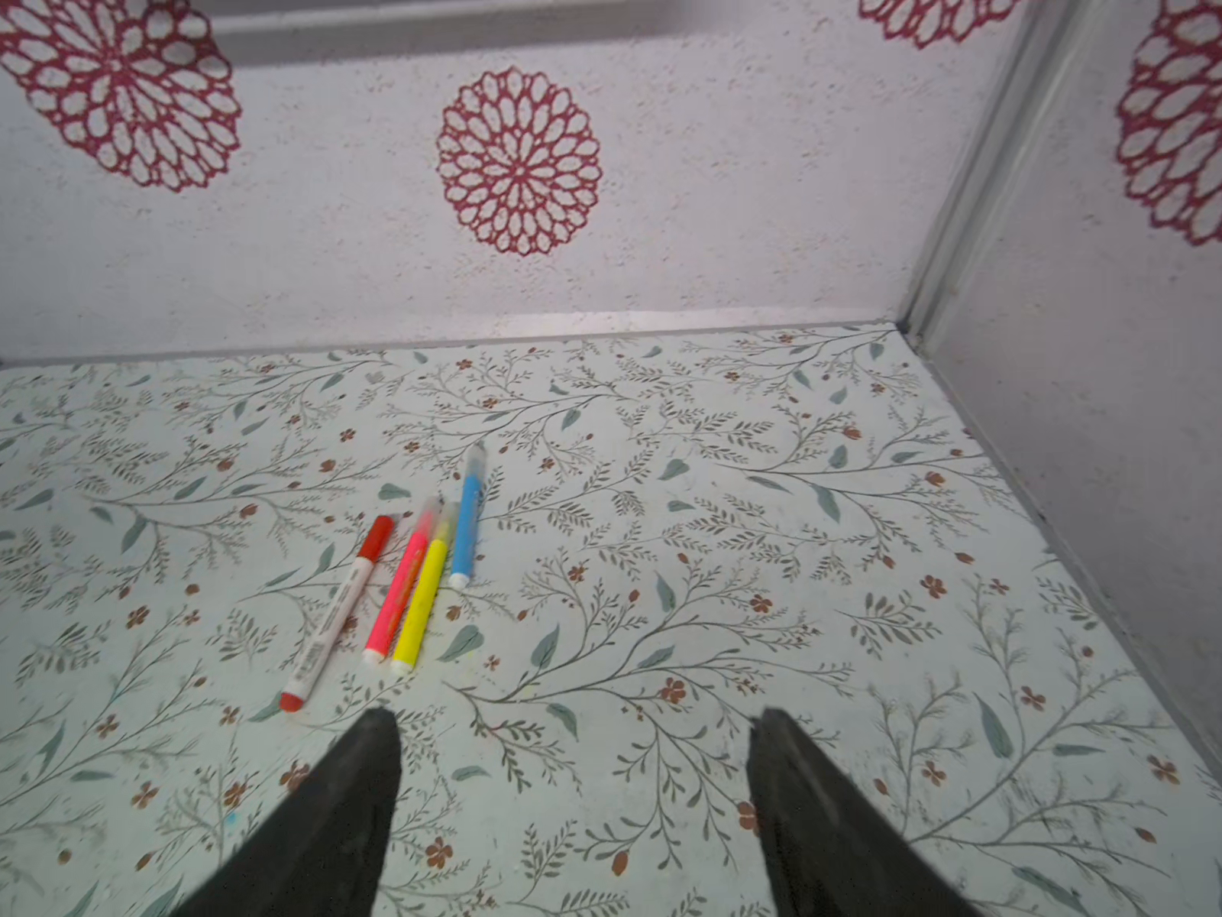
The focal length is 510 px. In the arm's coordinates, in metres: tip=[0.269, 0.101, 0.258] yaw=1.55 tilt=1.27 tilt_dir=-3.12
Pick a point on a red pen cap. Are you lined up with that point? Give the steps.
Red pen cap: at (378, 537)
Spot straight below the gripper: (621, 912)
Gap right in the picture ≈ -0.185 m
Gap up in the picture ≈ 0.223 m
Picture right, in the arm's axes = (cos(yaw), sin(yaw)) = (cos(1.55), sin(1.55)) = (0.021, 1.000)
Picture up, in the arm's axes = (-sin(yaw), cos(yaw)) = (-1.000, 0.021)
Move = gap right · picture right + gap up · picture up = -0.185 · (0.021, 1.000) + 0.223 · (-1.000, 0.021) = (-0.227, -0.180) m
Target = tip + move = (0.269, 0.101) + (-0.227, -0.180) = (0.042, -0.079) m
Distance to move = √((-0.227)² + (-0.180)²) = 0.290 m
Lined up (within 0.02 m)? 0.290 ≥ 0.02, so no
